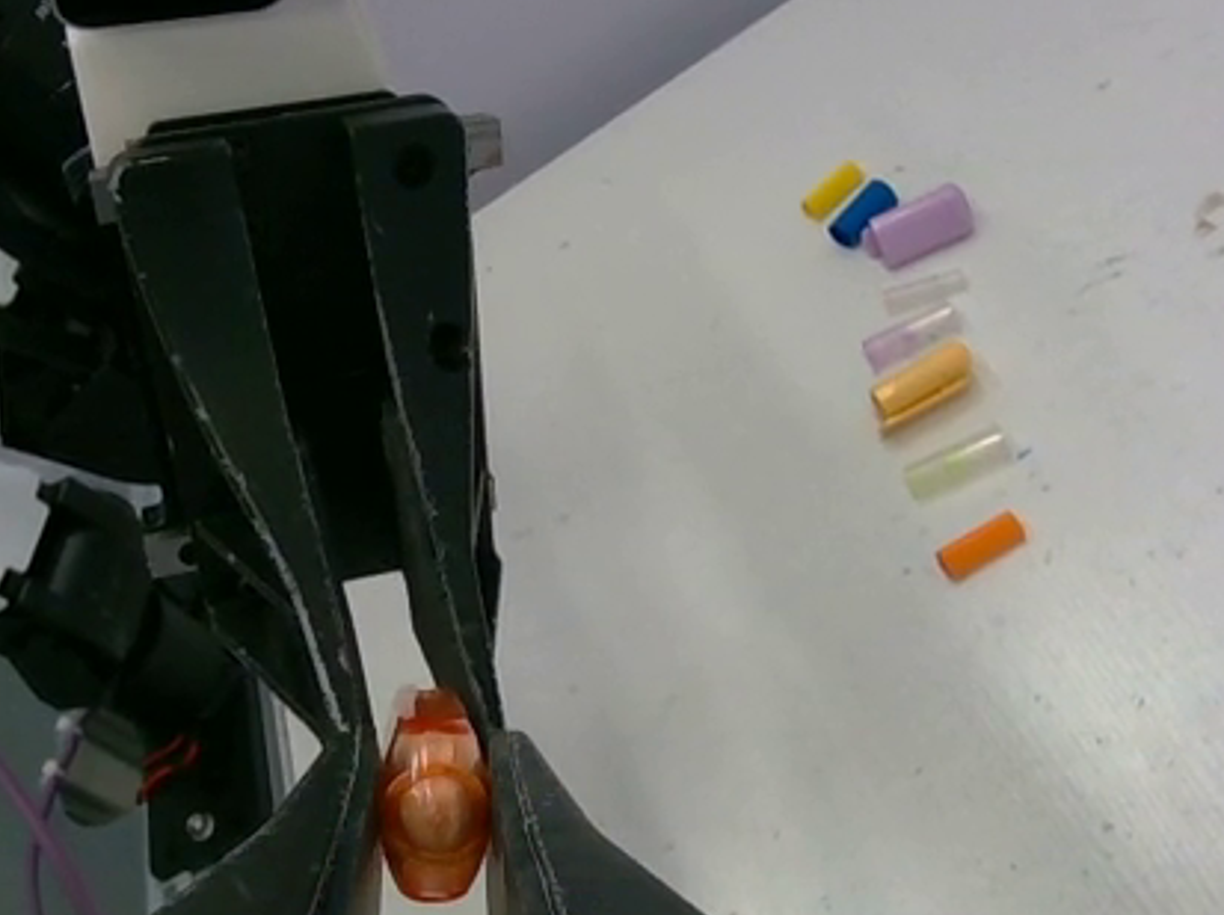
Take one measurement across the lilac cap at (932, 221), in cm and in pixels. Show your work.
True span ≈ 4.5 cm
Opposite edges: (870, 250), (969, 205)
Apparent span = sqrt((969 - 870)^2 + (250 - 205)^2) = 109 px
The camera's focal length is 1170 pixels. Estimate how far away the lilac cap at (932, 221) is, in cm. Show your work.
Distance from the camera = focal length * true span / apparent span = 1170 * 4.5 / 109 = 48.3 cm
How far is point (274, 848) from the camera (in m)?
0.10
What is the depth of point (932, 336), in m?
0.49
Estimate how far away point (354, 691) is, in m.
0.19
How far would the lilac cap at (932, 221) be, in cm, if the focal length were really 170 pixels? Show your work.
Distance from the camera = focal length * true span / apparent span = 170 * 4.5 / 109 = 7.0 cm
